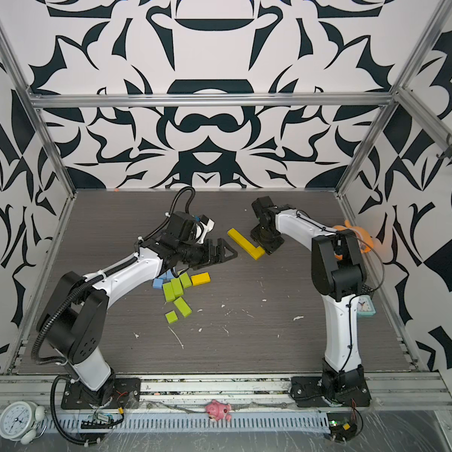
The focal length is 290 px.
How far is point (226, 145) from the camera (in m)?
1.106
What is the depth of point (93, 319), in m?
0.451
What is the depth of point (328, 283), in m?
0.585
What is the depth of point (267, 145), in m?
1.105
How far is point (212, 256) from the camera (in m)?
0.746
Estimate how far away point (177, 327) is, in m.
0.872
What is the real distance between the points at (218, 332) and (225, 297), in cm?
11.2
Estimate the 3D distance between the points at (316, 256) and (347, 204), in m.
0.781
